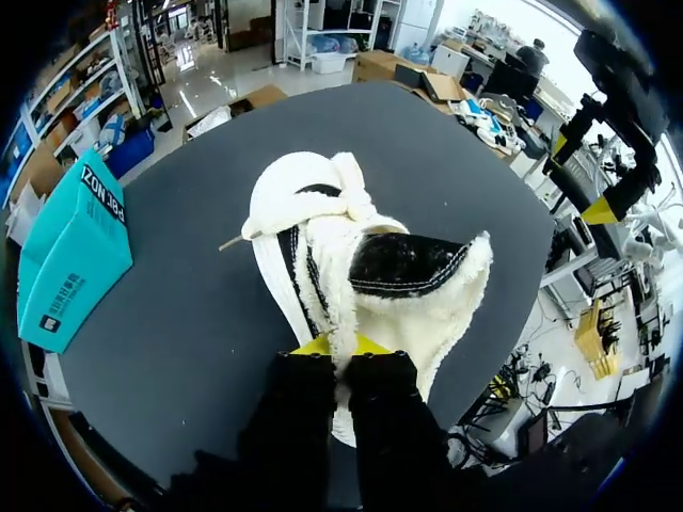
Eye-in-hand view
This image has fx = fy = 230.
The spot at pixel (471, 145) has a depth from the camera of 45.8 cm.
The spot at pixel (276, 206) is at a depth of 12.5 cm.
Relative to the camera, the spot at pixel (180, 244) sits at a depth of 26.8 cm.
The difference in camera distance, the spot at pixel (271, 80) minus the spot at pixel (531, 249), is 166.8 cm.
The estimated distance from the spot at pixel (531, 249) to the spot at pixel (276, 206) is 46.7 cm.
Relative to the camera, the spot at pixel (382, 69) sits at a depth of 118.1 cm.
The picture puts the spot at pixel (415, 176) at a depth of 36.8 cm.
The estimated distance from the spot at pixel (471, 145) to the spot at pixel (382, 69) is 122.7 cm.
